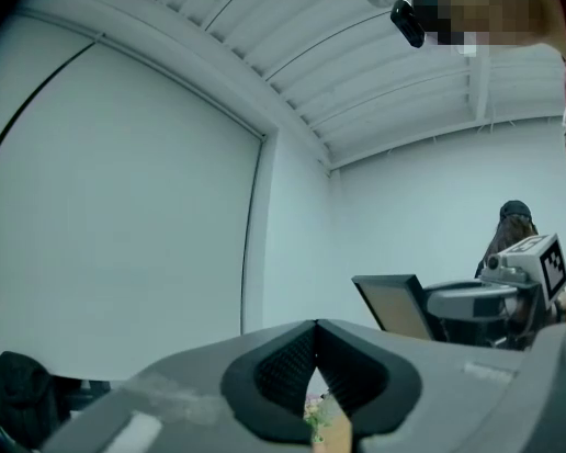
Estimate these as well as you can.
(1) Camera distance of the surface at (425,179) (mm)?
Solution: about 1290 millimeters
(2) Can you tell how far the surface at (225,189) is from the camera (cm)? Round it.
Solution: about 116 centimeters
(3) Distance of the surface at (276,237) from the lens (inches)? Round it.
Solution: about 46 inches
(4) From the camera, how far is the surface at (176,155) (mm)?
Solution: about 920 millimeters
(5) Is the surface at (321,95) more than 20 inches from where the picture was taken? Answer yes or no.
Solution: yes
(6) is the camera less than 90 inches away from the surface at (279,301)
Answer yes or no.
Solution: yes
